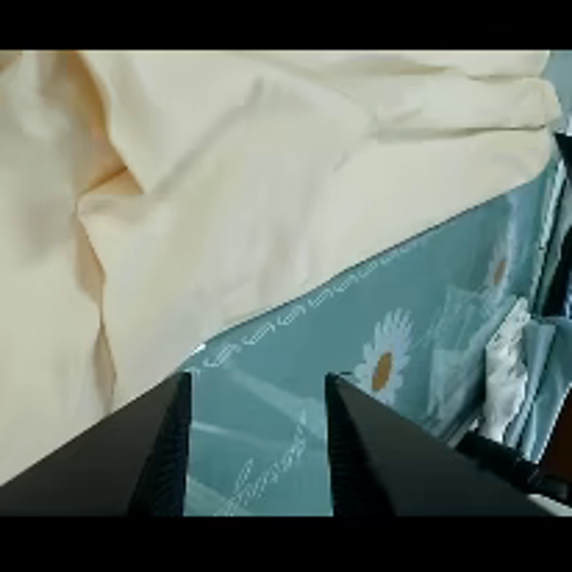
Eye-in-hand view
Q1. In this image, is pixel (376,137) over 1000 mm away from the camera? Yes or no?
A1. no

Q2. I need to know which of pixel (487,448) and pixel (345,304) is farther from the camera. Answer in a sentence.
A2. Between pixel (487,448) and pixel (345,304), the one lying at greater depth is pixel (487,448).

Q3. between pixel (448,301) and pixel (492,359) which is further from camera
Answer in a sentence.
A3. In this photo, of pixel (448,301) and pixel (492,359), the more distant one is pixel (492,359).

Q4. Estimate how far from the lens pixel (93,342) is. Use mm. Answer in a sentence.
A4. As far as I can tell, pixel (93,342) is 300 mm from the camera.

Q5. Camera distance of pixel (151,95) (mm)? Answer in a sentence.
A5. The camera depth at pixel (151,95) is 289 mm.

